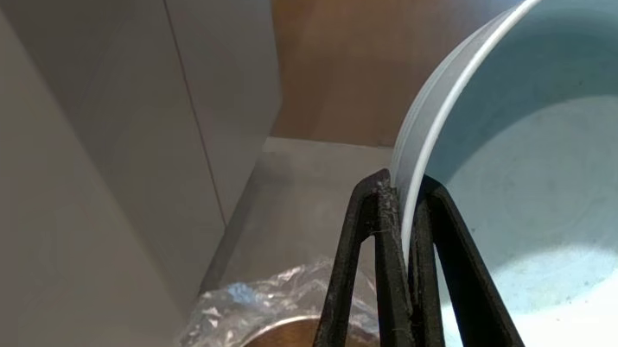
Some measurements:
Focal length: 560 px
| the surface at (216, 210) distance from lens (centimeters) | 87.7 |
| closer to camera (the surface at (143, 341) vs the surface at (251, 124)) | surface at (143, 341) |
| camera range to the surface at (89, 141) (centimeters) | 55.5 |
